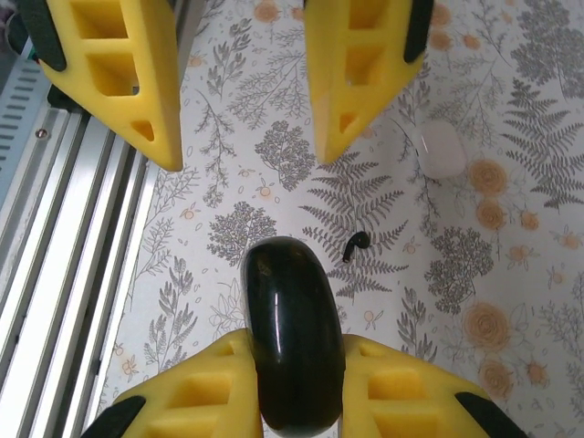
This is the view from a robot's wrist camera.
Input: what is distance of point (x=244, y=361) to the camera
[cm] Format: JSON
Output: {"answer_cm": 7.7}
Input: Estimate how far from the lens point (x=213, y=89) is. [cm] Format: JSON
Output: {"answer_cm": 36.6}
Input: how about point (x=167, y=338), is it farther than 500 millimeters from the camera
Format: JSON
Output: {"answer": false}
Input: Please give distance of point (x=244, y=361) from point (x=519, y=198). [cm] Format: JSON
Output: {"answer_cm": 36.6}
